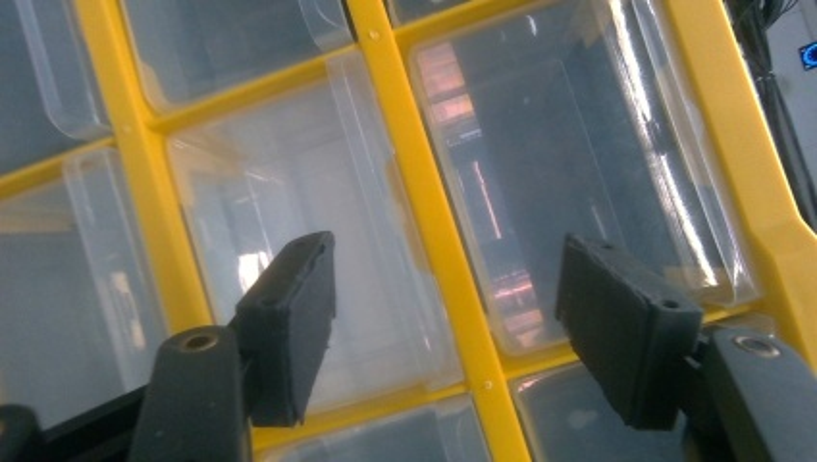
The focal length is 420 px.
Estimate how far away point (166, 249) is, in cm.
14.9
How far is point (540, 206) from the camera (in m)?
0.144
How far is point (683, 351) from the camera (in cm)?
7.2
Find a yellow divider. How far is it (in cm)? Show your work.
Position in the image: (434, 222)
Endpoints: (423, 236), (456, 226)
Apparent size = √((456 - 423)² + (236 - 226)²) = 34 px
True size ≈ 1.1 cm
Depth = focal length × true size / apparent size = 420 × 1.1 / 34 = 13.6 cm
